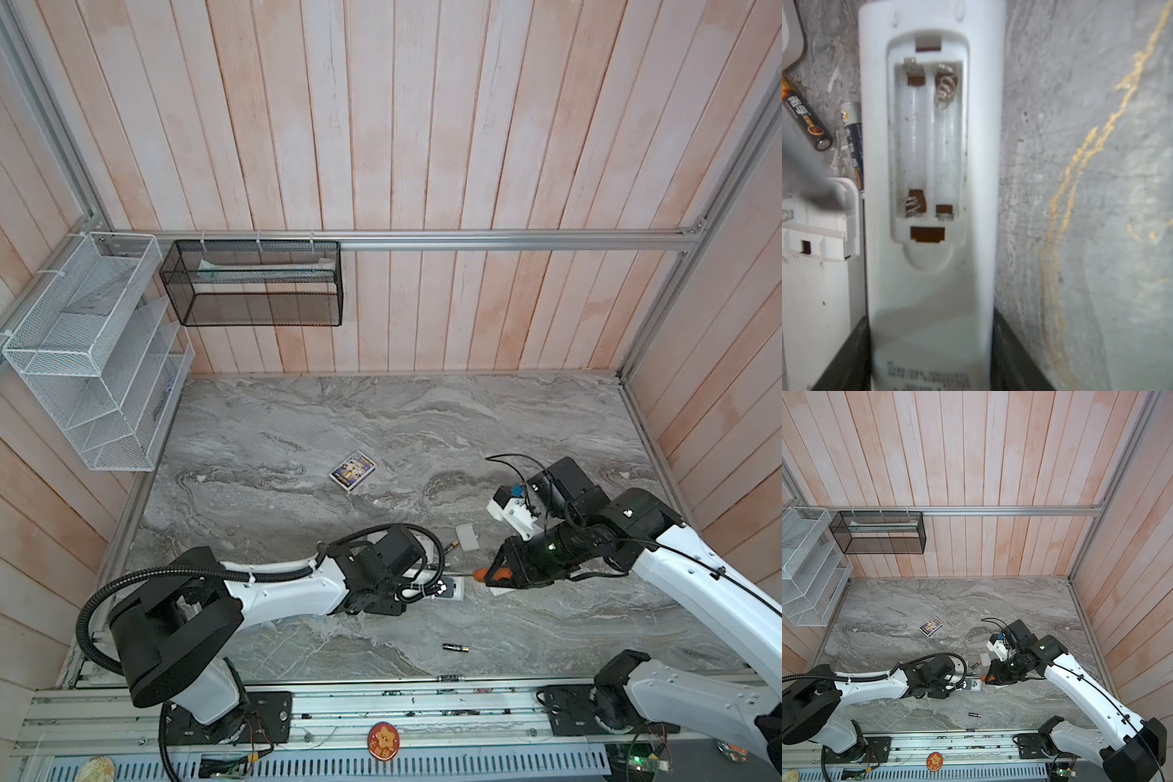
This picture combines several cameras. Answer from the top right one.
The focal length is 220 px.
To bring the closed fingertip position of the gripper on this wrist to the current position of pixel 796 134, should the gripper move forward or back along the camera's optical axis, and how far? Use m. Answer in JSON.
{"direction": "forward", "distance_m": 0.017}

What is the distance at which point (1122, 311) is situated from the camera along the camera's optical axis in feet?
0.29

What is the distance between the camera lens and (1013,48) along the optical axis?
86 mm

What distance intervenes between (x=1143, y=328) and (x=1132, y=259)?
23mm

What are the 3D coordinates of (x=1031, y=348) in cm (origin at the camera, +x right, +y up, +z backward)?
(2.1, -6.0, -9.7)

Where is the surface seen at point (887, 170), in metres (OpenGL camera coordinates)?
(-0.031, 0.008, -0.069)

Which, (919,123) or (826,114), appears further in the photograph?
(826,114)

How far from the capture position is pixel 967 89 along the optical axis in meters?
0.07

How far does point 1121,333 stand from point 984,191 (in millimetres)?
70

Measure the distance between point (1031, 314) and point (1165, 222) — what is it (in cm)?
5.4

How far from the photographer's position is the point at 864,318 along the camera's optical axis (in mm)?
80

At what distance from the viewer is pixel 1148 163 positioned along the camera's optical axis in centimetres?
8.4

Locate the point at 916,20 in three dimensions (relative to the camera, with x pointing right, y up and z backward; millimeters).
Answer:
(-19, 49, -65)

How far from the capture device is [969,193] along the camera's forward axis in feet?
0.24

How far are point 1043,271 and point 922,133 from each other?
0.223ft

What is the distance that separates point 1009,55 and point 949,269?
0.249 feet

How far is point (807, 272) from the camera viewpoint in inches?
3.64

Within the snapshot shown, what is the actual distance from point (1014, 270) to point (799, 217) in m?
0.11

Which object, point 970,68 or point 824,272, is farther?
point 824,272

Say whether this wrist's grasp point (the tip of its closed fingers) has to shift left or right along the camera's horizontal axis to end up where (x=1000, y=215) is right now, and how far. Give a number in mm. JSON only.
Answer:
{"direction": "right", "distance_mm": 30}

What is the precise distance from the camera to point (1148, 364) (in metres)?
0.09

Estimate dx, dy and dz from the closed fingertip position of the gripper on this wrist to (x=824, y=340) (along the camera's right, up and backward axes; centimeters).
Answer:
(-5.6, -1.6, -0.6)

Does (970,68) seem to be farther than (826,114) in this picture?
No

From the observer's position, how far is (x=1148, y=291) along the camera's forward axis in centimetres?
8.8

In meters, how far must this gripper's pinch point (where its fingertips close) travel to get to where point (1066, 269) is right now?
0.06
